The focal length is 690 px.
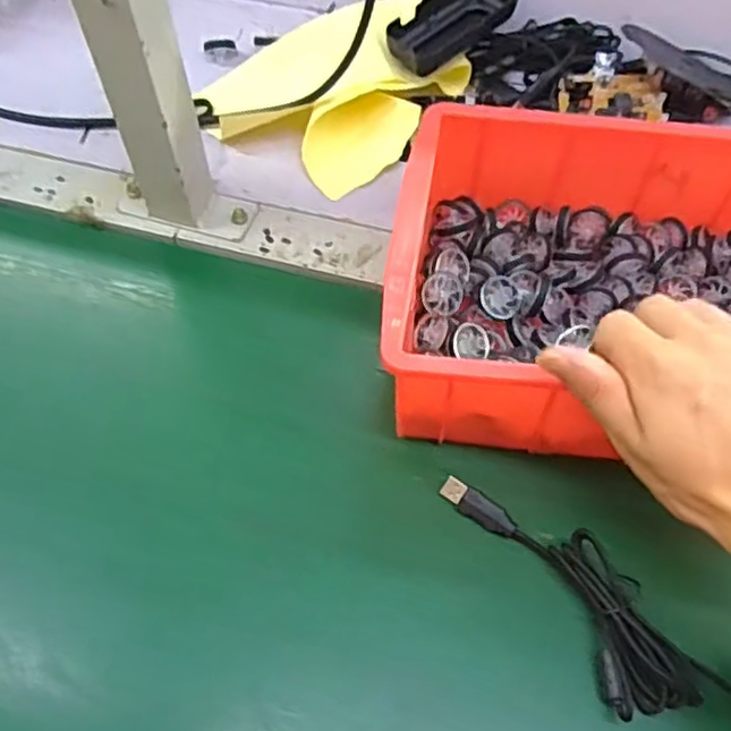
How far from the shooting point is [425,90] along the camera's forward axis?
23.04 inches

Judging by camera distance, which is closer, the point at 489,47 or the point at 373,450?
the point at 373,450

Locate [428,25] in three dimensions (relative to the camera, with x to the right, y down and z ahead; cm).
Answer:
(4.9, -25.1, 59.4)

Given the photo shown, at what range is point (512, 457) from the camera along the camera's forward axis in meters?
0.411

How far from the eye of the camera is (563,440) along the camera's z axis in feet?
1.273

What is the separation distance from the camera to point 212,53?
2.080ft

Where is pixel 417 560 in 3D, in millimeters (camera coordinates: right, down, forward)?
(30, 113, 375)

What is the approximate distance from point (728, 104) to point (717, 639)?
41.1 cm

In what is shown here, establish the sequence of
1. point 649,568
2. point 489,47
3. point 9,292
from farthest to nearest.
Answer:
point 489,47 → point 9,292 → point 649,568

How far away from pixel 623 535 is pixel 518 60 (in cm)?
40.6

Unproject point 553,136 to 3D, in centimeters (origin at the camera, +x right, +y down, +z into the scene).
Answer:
(11.8, -13.6, 47.0)

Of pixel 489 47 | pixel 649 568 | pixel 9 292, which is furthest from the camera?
pixel 489 47

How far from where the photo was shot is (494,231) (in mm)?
478

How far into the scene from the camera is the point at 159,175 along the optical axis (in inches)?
18.97

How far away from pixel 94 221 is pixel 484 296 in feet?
0.960

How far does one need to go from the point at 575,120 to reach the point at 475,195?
0.239 feet

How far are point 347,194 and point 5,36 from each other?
0.344 metres

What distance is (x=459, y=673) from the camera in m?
0.333

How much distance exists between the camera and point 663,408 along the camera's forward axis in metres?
0.305

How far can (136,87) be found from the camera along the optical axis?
43.7 centimetres

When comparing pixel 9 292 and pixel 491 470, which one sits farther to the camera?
pixel 9 292

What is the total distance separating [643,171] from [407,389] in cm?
22.6
